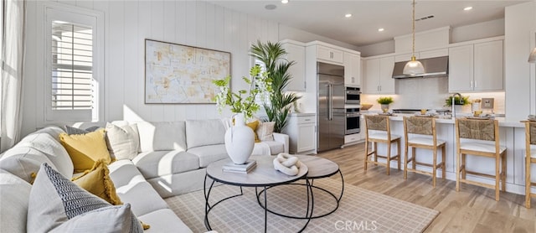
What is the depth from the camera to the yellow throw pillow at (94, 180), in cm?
124.2
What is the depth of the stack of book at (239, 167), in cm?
211.9
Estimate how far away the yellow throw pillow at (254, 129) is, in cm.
389.0
